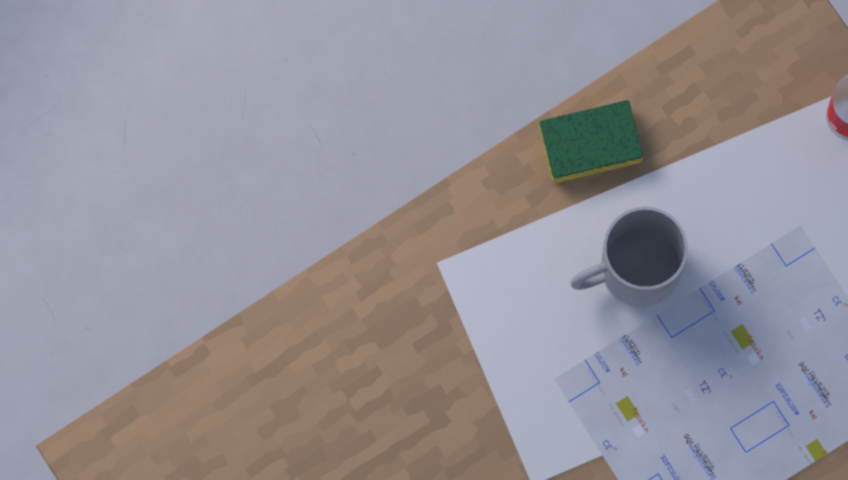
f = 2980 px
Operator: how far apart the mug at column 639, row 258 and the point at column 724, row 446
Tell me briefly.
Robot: About 0.2 metres apart.
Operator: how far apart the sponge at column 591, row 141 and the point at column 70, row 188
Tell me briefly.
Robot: About 1.0 metres apart.
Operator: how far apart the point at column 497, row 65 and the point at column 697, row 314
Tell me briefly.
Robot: About 0.8 metres apart.
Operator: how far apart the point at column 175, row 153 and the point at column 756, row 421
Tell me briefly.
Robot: About 1.0 metres apart.
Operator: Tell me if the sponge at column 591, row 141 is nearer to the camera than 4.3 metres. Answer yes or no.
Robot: yes
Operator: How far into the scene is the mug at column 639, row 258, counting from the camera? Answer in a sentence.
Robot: It's roughly 3.0 metres from the lens.
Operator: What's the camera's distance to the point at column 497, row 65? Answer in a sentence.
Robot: That's 3.8 metres.
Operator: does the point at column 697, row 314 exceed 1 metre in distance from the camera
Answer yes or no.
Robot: yes
